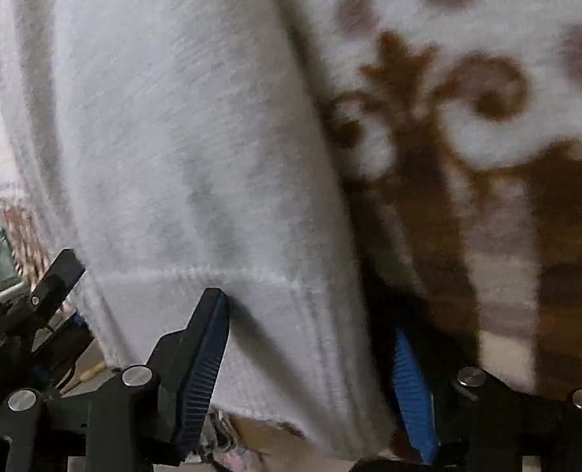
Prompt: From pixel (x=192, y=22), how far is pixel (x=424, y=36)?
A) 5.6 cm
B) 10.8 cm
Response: A

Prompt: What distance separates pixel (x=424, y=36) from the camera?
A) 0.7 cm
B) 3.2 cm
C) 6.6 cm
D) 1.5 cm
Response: C

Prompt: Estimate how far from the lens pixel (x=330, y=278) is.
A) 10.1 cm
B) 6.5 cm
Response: A

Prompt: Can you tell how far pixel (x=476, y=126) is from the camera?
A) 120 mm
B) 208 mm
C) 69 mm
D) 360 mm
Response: C

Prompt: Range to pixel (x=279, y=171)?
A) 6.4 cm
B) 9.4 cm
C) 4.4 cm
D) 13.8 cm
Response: B

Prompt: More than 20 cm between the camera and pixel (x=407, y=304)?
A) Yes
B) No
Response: B

